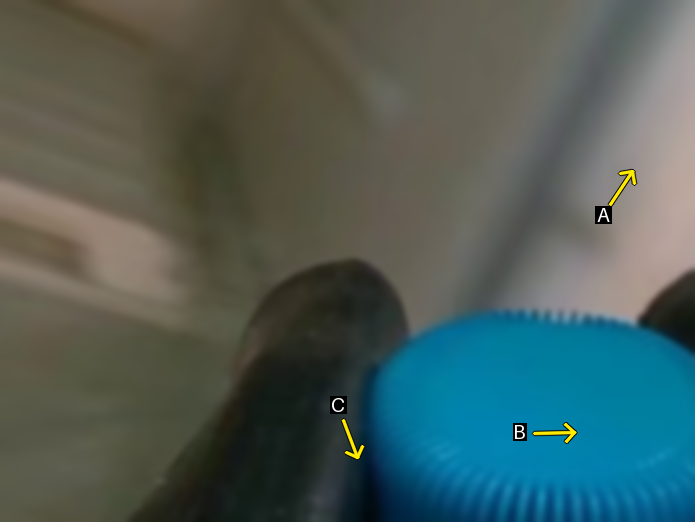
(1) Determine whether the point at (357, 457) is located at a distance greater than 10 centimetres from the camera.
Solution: No
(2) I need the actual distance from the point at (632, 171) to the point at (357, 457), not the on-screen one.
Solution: Approx. 16.5 centimetres
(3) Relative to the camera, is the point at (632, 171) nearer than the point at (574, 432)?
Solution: No
